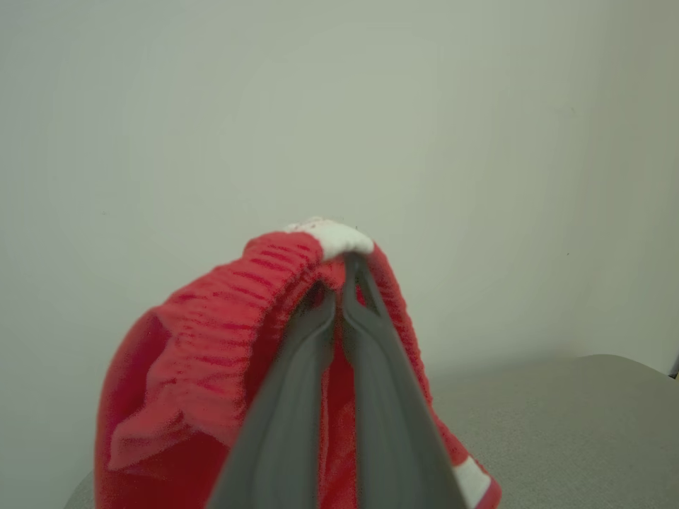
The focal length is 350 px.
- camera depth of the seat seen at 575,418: 47.2 centimeters.
